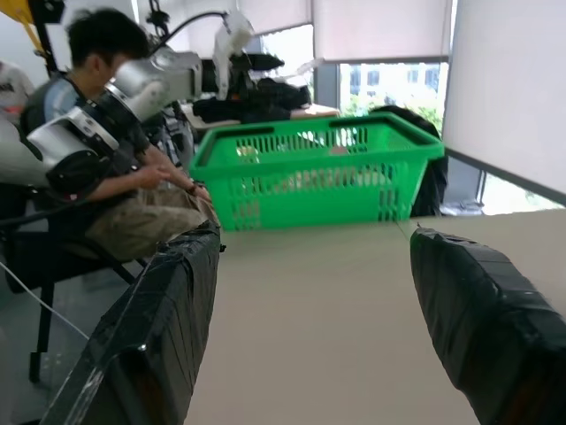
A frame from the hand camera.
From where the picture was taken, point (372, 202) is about 57.7 centimeters away.
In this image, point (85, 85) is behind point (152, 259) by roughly 83.3 centimeters.
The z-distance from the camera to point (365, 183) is 56.1 centimeters.
